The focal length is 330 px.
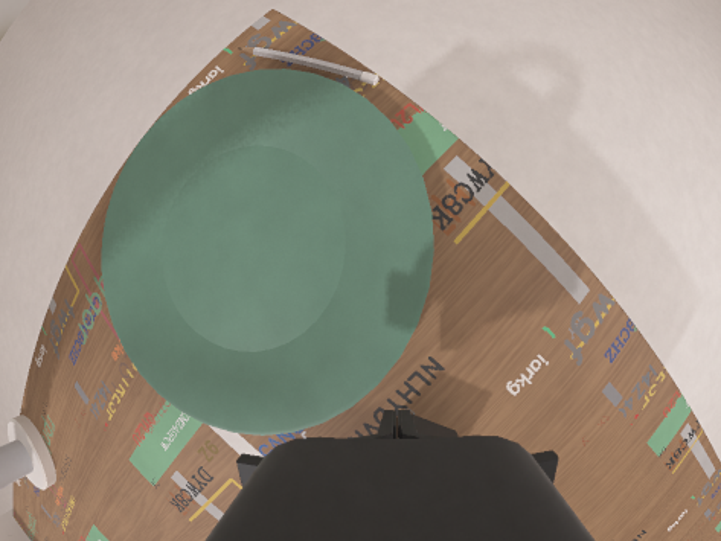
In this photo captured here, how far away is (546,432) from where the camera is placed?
0.175 meters

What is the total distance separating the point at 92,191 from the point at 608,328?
1531 millimetres

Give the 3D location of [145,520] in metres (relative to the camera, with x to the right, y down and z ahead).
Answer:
(-0.209, 0.228, 0.201)

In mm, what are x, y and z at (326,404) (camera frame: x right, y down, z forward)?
(-19, 72, 169)

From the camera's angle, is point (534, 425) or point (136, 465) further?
point (136, 465)

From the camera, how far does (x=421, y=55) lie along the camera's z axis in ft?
2.937

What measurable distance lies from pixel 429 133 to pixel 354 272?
0.095m

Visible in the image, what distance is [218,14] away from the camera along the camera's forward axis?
0.971 m

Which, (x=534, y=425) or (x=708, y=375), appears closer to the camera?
(x=534, y=425)

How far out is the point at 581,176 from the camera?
0.842 metres

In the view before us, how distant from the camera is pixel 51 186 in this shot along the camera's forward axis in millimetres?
1030

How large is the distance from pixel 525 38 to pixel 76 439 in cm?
145.4

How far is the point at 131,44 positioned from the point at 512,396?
5.914 ft

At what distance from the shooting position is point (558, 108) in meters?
0.852

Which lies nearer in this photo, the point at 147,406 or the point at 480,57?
the point at 147,406

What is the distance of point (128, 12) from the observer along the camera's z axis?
1032mm

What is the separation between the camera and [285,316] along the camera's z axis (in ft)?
0.613
